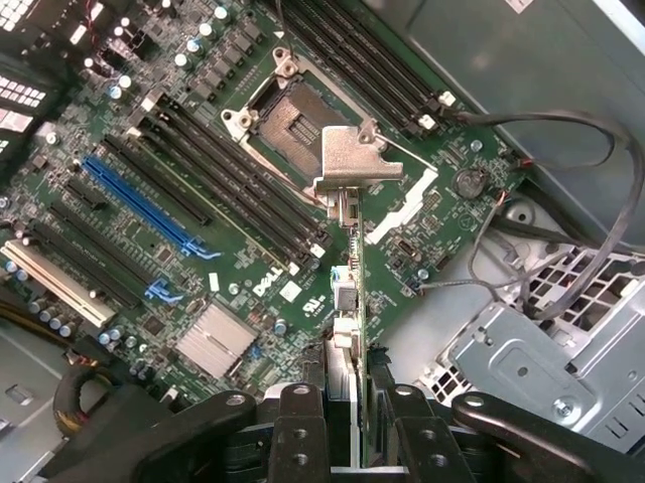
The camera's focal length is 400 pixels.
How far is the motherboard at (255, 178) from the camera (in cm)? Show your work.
Actual size ≈ 30.6 cm
Edge pixels: (113, 353), (382, 24)
Size in the image = sqrt((382 - 113)^2 + (353 - 24)^2) = 425 px
Distance = focal length * actual size / size in the image = 400 * 30.6 / 425 = 28.8 cm
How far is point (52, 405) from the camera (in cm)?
23.4
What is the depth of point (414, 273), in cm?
29.7
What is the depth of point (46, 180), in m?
0.279
